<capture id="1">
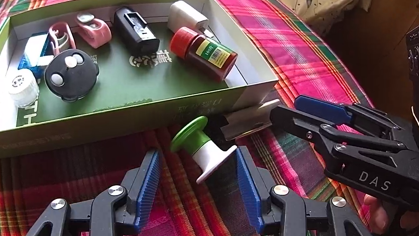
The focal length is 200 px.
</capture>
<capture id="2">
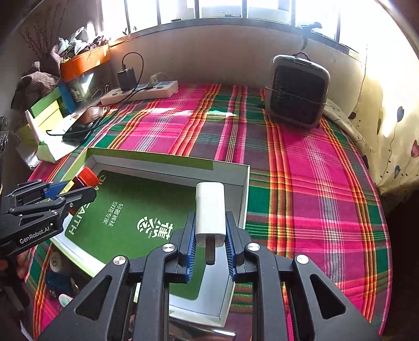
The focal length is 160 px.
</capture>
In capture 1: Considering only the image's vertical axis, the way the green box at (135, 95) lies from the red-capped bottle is down.
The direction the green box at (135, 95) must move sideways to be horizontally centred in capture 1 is right.
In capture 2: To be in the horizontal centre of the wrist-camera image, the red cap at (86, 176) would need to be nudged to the right.
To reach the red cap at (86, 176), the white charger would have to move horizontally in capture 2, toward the left.
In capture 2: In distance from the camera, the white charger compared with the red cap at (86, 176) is closer.
